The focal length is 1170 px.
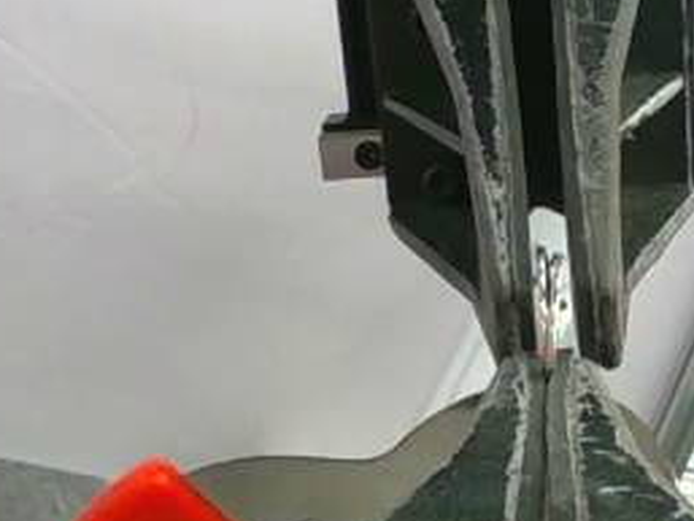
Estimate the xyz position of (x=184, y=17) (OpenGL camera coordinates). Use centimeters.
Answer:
(-9.9, 15.5, -77.1)

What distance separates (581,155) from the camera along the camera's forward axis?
162mm

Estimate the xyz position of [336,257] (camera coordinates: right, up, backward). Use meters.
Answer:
(-0.004, 0.002, -0.835)

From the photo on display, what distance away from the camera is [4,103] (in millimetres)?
791

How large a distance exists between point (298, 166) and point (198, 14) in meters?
0.118

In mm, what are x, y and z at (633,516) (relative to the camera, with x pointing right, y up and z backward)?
(23, -20, -91)

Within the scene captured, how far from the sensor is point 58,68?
783 millimetres

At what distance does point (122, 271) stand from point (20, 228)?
70 mm

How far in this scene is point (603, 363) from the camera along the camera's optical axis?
0.513 feet

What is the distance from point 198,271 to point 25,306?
4.57 inches

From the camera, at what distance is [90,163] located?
2.645 ft

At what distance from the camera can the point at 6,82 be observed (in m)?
0.787

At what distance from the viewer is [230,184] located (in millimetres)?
813

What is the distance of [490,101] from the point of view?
6.73 inches

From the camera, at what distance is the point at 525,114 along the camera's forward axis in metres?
0.187
